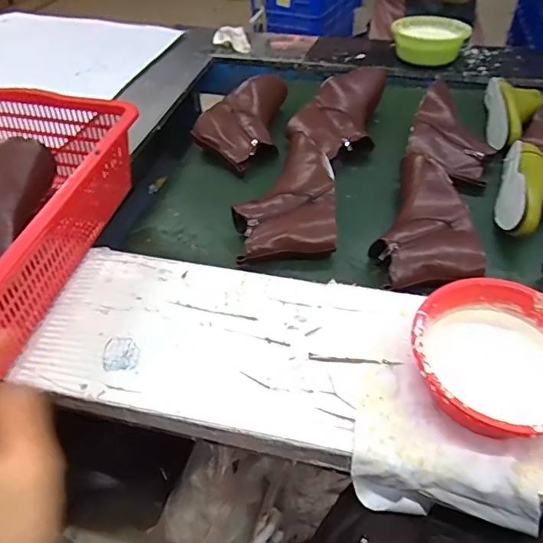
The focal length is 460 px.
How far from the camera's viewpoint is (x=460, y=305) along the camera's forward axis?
1.858 ft

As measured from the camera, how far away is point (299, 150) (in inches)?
33.52

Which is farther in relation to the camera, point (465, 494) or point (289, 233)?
point (289, 233)

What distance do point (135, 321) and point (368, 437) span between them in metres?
0.337

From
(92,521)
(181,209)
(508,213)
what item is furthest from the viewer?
(92,521)

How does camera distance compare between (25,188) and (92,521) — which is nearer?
(25,188)

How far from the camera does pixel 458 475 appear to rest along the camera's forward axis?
464 millimetres

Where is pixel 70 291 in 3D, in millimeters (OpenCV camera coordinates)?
(-287, 29, 673)

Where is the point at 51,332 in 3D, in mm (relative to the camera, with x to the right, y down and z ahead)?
(-292, 82, 625)

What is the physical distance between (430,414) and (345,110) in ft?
2.260

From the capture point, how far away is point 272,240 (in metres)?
0.729

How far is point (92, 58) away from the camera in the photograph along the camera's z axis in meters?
1.184

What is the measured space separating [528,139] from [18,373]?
949 mm

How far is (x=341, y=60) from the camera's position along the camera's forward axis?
1193 millimetres

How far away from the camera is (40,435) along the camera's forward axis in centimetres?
29.0

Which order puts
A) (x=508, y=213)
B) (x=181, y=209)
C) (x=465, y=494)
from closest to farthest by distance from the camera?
1. (x=465, y=494)
2. (x=508, y=213)
3. (x=181, y=209)

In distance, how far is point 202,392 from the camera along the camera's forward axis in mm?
555

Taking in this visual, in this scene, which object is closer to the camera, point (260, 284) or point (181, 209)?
point (260, 284)

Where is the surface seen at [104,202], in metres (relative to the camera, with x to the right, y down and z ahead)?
(-0.283, -0.117, 0.795)

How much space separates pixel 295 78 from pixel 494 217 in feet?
2.302

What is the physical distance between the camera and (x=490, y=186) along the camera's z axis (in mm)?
825

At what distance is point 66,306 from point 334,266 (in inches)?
15.80

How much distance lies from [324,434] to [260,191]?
54.4 cm
